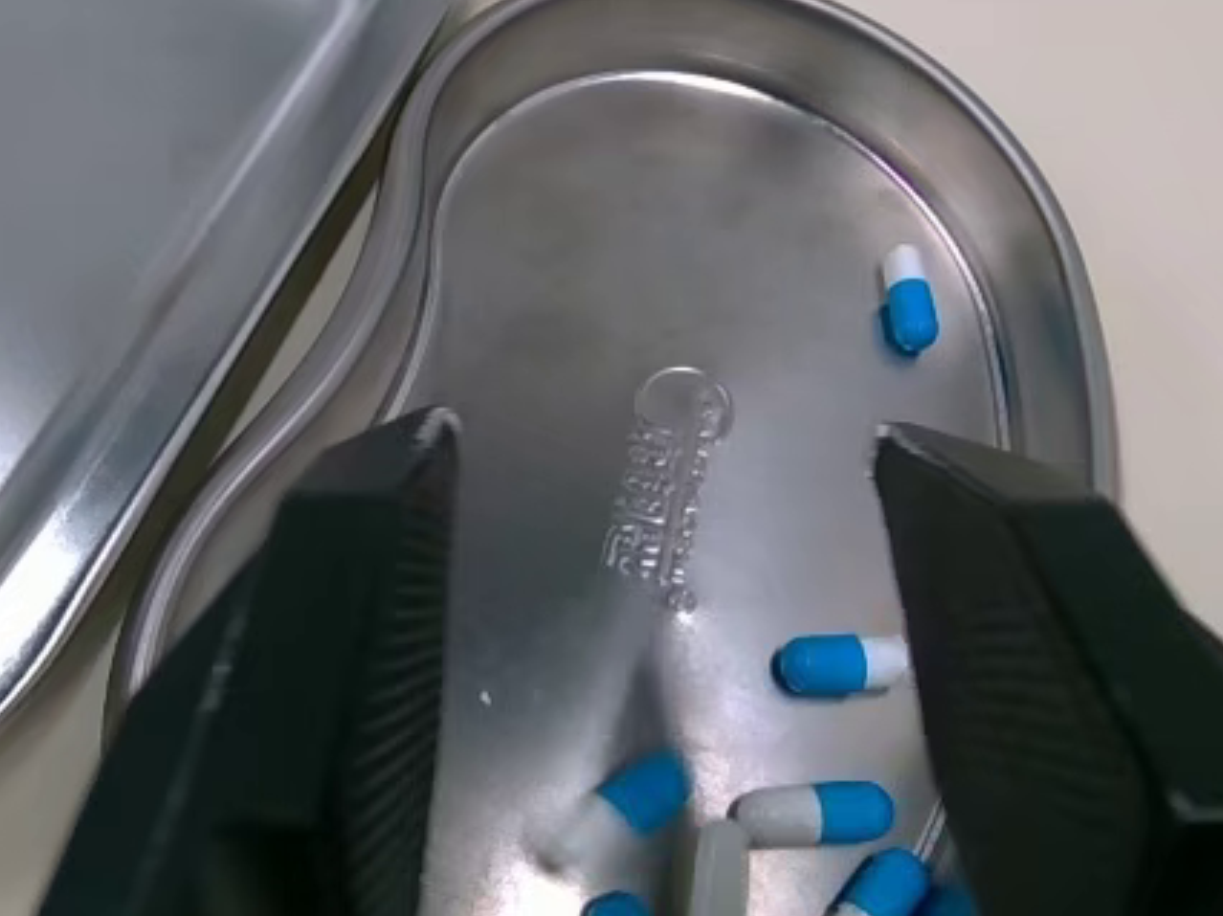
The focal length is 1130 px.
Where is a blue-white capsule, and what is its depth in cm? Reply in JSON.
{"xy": [845, 811], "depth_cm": 15.1}
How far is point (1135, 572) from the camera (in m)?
0.071
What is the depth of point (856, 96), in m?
0.199
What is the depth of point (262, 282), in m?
0.157
